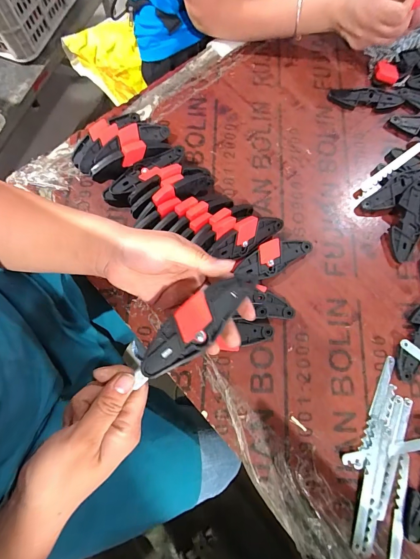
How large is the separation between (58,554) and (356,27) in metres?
0.82

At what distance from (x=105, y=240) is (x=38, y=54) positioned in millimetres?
1015

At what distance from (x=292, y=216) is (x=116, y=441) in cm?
38.3

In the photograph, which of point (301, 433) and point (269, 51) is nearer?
point (301, 433)

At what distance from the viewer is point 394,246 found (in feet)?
1.51

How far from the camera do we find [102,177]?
469 millimetres

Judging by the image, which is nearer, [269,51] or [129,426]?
[129,426]

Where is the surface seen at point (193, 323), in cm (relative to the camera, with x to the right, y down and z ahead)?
(-1.5, 3.9, 27.2)

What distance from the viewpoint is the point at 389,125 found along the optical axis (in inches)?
20.18

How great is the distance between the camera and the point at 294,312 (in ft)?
1.38

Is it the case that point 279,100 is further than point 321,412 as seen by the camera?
Yes

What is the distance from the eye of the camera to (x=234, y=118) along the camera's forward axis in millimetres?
516

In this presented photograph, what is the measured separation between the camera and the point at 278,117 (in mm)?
519

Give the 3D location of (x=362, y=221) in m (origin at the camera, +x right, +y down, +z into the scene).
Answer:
(0.241, -0.091, 0.471)

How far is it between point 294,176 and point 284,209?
6.2 centimetres

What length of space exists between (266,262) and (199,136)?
251 millimetres

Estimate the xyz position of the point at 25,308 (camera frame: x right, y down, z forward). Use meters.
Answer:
(-0.242, 0.038, 0.401)

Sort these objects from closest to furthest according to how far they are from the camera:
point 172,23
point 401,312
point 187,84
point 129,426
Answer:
point 129,426, point 401,312, point 187,84, point 172,23

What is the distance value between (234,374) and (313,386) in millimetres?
108

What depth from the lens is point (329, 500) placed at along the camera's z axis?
377mm

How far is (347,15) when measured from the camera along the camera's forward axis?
0.47 meters

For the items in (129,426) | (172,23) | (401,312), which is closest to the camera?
(129,426)

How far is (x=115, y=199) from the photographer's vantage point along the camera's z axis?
45.1 centimetres
